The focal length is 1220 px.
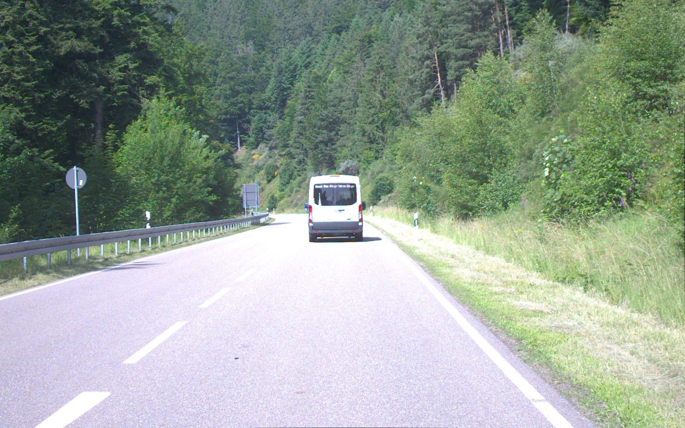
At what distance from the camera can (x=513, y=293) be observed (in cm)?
2040

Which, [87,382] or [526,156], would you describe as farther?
[526,156]

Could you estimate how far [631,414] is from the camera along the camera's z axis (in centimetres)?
869

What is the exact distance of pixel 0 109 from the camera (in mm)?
73062

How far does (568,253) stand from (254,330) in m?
13.4

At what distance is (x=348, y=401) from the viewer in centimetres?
942

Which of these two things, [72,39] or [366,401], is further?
[72,39]

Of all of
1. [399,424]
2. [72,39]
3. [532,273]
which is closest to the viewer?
[399,424]

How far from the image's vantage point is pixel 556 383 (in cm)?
1042

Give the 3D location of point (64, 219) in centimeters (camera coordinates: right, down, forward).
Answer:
(-1078, 38, 4784)

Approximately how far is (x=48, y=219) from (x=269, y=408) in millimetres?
39195

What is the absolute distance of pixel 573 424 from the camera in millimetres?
8508

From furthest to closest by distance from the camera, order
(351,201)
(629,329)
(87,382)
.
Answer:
(351,201) → (629,329) → (87,382)

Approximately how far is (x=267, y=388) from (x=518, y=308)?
771 centimetres

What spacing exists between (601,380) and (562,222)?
70.9ft

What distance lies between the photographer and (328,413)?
8895mm

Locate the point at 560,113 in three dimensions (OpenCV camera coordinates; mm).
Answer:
(9107, -3965, 50593)

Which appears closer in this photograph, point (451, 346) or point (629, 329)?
point (451, 346)

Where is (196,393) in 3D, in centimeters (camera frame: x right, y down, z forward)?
(-116, 147, 979)

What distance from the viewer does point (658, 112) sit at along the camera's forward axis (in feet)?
105

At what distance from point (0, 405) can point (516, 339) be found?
6509mm

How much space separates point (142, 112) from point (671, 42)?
52519mm

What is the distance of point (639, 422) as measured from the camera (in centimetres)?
849
